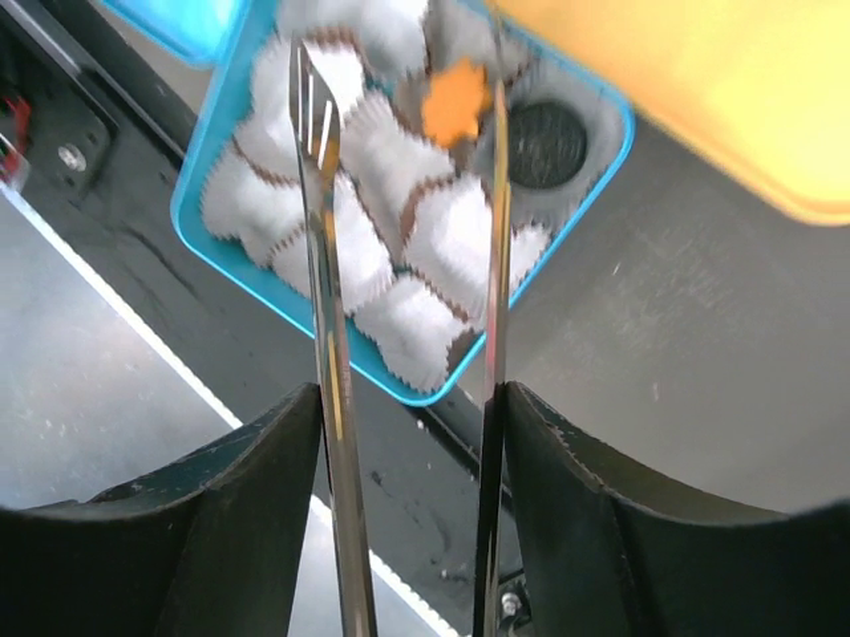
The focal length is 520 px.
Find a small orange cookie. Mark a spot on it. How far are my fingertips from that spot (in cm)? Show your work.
Where the fingertips would meet: pixel (411, 393), depth ≈ 14.9 cm
Small orange cookie: pixel (458, 98), depth ≈ 25.8 cm
Ahead = object depth - fingertip depth = 25.8 - 14.9 = 10.9 cm
Right of the fingertips ≈ 2.1 cm
Down from the fingertips ≈ -13.2 cm
Distance = √(ahead² + right² + down²) = √(10.9² + 2.1² + (-13.2)²) = 17.2 cm
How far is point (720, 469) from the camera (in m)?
0.309
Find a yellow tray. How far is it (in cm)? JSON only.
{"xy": [745, 78], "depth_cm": 23.8}
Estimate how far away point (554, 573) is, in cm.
9.3
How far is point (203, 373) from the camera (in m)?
0.394
